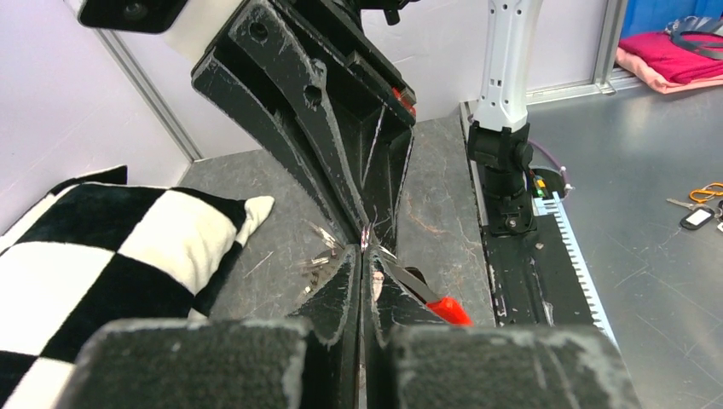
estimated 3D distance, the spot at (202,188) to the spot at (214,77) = 796 mm
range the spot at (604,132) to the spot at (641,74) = 189 mm
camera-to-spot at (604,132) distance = 679 mm
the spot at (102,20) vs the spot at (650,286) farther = the spot at (650,286)
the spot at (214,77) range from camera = 163 mm
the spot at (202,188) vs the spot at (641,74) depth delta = 144 mm
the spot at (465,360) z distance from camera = 31 mm
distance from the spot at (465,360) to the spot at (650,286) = 567 mm
